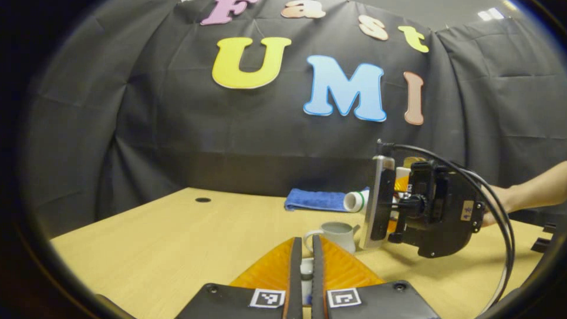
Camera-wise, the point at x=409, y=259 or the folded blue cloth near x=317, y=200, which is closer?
the point at x=409, y=259
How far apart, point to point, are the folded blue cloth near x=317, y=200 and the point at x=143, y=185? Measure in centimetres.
81.9 cm
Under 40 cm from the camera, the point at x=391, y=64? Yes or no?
no
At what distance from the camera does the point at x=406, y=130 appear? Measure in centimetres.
78.9 cm
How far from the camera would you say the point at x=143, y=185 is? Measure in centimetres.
72.5 cm
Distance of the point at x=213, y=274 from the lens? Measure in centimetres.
25.0 cm
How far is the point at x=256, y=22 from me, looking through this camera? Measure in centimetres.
73.3 cm
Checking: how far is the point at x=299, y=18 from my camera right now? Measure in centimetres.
74.3 cm
